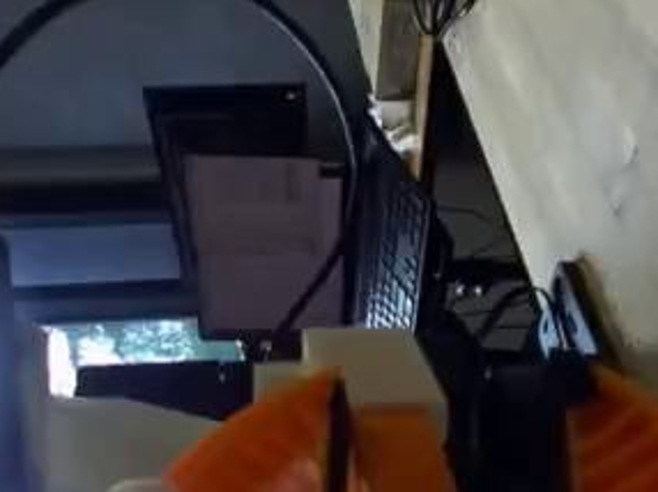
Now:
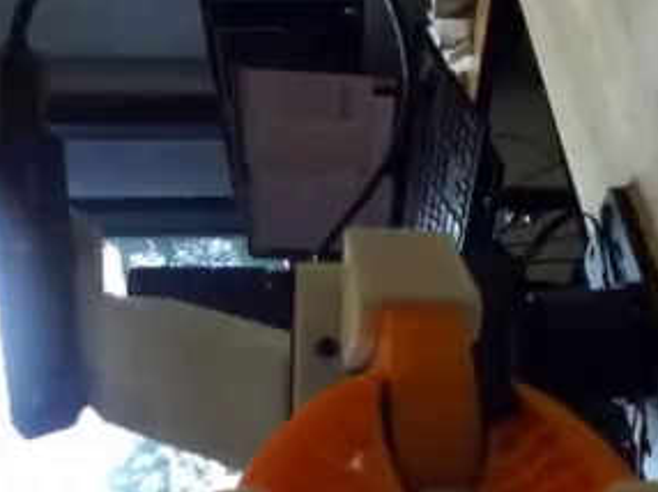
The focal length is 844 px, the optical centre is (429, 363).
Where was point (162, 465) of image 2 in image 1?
out of view
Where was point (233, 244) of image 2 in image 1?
[183, 325]
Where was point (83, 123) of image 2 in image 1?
[29, 212]
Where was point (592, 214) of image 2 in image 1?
[543, 288]
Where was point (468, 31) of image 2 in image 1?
[408, 112]
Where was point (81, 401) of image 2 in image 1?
out of view
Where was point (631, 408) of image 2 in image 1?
hidden
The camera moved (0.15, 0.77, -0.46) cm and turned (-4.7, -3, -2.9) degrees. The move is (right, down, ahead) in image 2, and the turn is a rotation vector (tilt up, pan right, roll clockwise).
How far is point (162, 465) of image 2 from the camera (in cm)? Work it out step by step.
In image 1: out of view, so can't triangulate
Estimated depth ≈ 306.5 cm
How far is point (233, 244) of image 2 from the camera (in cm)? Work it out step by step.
In image 1: (183, 325)
Lens distortion: small
Corrected for the turn = (183, 325) rotated by (4.7, 3, 2.9) degrees = (233, 245)
Parallax in y = 245 − 244 = 1 px, too small to triangulate
Estimated depth ≈ 336.4 cm
